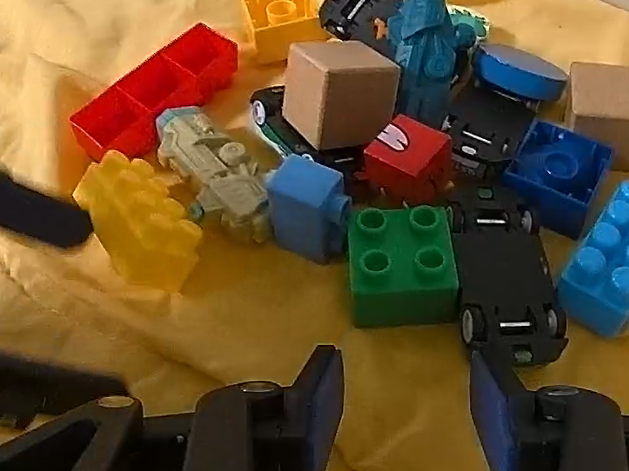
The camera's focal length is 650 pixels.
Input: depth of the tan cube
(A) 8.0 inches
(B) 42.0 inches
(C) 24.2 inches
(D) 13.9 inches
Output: (A) 8.0 inches
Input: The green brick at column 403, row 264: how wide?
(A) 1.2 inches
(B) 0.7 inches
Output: (A) 1.2 inches
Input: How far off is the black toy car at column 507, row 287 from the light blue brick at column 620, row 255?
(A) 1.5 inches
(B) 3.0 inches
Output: (A) 1.5 inches
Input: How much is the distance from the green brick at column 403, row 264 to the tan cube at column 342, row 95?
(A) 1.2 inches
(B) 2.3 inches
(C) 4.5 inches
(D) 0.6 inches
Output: (B) 2.3 inches
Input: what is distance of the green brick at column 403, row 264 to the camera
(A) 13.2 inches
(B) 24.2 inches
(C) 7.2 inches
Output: (C) 7.2 inches
